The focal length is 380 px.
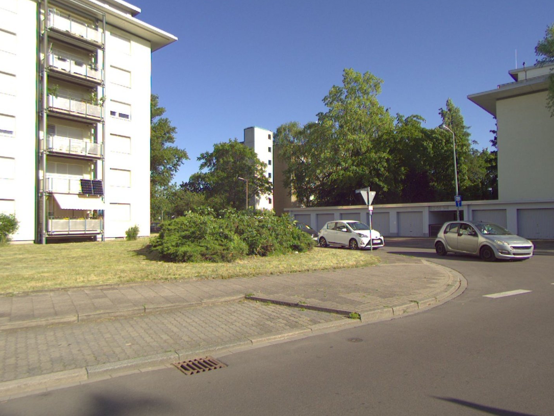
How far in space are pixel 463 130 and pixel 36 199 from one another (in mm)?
77259

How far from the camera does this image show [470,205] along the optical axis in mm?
31636

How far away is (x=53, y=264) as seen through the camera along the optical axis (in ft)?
32.4

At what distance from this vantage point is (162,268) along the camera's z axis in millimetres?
9369

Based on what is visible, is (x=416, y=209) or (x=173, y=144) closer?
(x=416, y=209)

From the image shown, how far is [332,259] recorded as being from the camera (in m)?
12.0

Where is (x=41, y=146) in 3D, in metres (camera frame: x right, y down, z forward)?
(-16.18, -4.05, 25.28)

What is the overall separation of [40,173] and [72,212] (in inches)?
142

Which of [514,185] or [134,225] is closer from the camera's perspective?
[134,225]

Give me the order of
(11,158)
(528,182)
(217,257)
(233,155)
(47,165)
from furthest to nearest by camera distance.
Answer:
(233,155) > (528,182) > (47,165) > (11,158) > (217,257)

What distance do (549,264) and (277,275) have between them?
31.0 ft

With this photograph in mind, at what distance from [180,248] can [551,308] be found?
8797 mm

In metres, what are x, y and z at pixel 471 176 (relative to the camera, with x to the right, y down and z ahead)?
(39.15, -6.14, 80.76)

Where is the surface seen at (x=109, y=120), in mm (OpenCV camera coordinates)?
(-13881, -6966, 30861)

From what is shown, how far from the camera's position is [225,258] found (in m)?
11.8

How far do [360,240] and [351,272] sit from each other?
33.0 ft

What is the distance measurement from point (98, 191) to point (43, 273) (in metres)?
21.2

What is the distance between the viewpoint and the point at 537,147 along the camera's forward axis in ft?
111

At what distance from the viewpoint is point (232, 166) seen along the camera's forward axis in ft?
201

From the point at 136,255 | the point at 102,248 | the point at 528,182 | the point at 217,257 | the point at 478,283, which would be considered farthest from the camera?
the point at 528,182

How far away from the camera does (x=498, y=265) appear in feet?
41.8

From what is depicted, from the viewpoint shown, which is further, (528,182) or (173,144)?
(173,144)

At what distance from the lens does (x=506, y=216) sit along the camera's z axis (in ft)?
98.4
